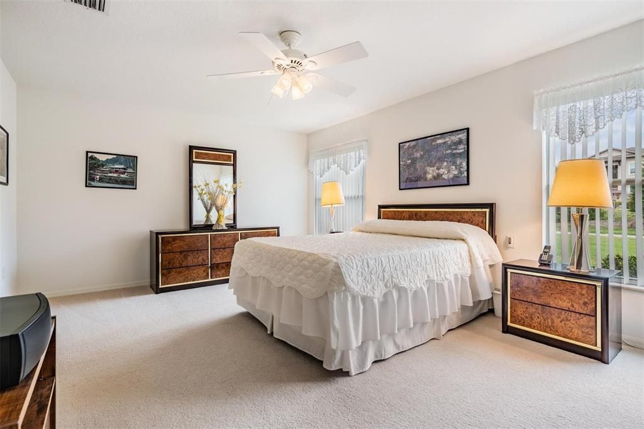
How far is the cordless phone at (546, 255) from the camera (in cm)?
259.0
